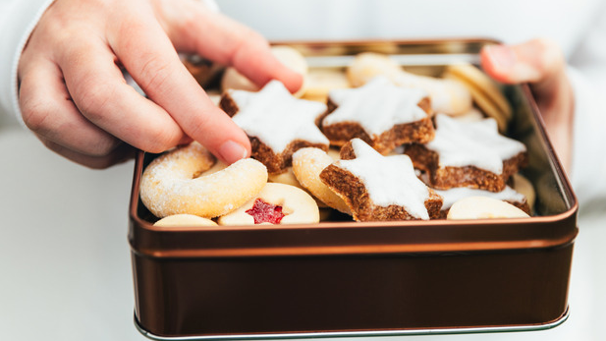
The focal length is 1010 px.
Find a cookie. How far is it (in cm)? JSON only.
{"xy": [401, 78], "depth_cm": 54.8}
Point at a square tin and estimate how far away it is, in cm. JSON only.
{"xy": [364, 255], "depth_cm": 40.5}
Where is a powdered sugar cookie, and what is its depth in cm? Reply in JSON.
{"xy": [196, 186], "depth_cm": 43.6}
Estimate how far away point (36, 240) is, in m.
0.737
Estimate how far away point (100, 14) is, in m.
0.486
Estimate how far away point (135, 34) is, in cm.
47.4
